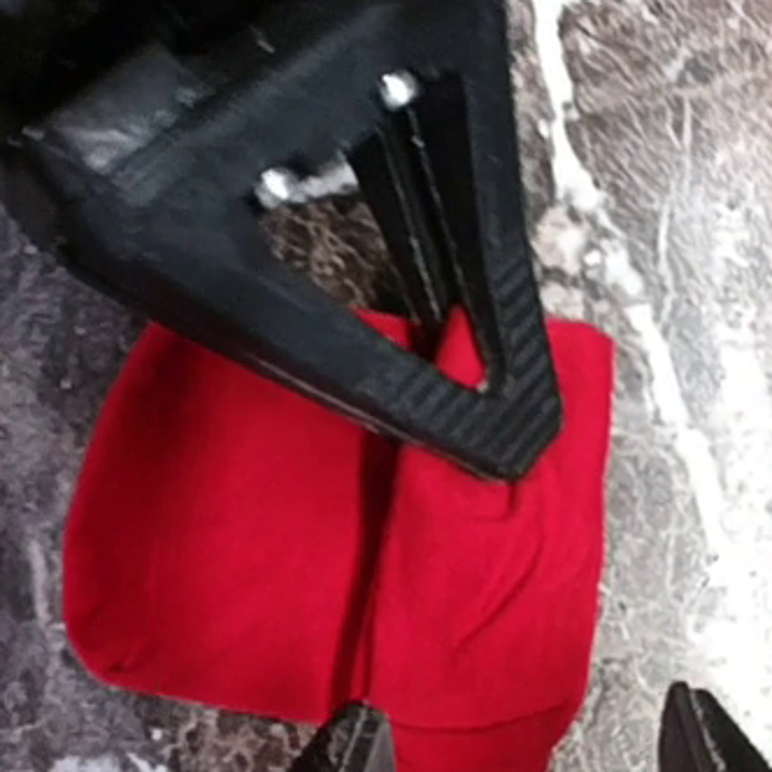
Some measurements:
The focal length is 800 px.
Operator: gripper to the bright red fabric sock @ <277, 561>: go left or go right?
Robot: Left
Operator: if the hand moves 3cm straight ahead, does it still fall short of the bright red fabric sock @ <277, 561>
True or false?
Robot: True
